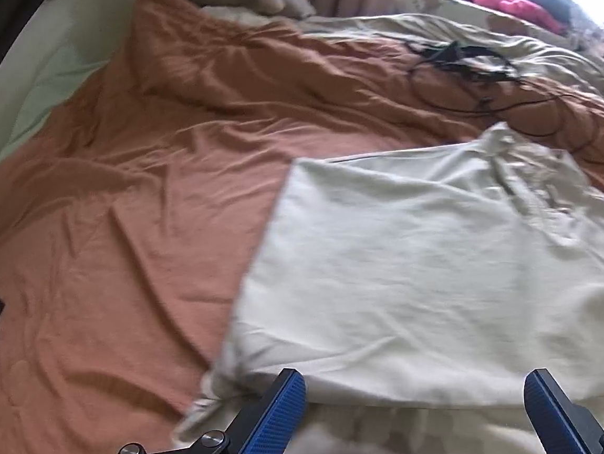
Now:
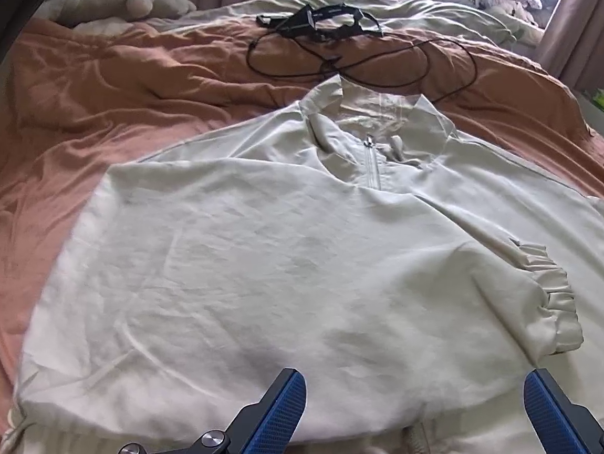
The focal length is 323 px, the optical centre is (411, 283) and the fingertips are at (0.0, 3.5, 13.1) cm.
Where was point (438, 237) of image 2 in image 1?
[599, 276]
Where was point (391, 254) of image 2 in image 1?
[572, 285]
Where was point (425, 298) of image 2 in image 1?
[596, 317]
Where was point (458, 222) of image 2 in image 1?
out of view
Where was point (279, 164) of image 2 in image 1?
[484, 199]
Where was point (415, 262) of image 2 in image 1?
[590, 293]
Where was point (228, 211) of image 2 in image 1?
[453, 231]
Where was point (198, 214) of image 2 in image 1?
[426, 228]
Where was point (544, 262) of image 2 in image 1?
out of view
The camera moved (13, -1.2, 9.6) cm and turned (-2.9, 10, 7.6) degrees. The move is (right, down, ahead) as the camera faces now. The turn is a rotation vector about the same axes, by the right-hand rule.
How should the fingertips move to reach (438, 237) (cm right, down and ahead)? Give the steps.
In image 1: (599, 276)
Lens distortion: too large to triangulate
Estimated depth ~ 25.5 cm
Right of the camera = (x - centre x) * depth / focal length = (438 - 411) * 25.5 / 323 = 2.1 cm
Down from the camera = (y - centre y) * depth / focal length = (237 - 283) * 25.5 / 323 = -3.6 cm
Offset = (right, down, depth) - fingertips = (2.1, -3.6, 25.5) - (0.0, 3.5, 13.1) = (2.1, -7.1, 12.4) cm
Would the fingertips close on that exact spot? no
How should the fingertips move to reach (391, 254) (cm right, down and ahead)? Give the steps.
In image 1: (572, 285)
Lens distortion: too large to triangulate
Estimated depth ~ 25.4 cm
Right of the camera = (x - centre x) * depth / focal length = (391 - 411) * 25.4 / 323 = -1.6 cm
Down from the camera = (y - centre y) * depth / focal length = (254 - 283) * 25.4 / 323 = -2.3 cm
Offset = (right, down, depth) - fingertips = (-1.6, -2.3, 25.4) - (0.0, 3.5, 13.1) = (-1.6, -5.8, 12.3) cm
Would the fingertips close on that exact spot? no
